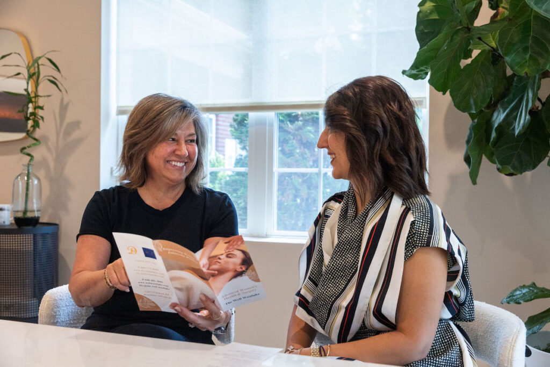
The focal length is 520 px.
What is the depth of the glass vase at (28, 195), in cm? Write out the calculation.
Endpoints: (27, 164), (27, 226)
Actual size ~ 38.6 cm
Size in the image = 226 - 164 = 62 px
Depth = focal length * actual size / size in the image = 520 * 38.6 / 62 = 323.7 cm
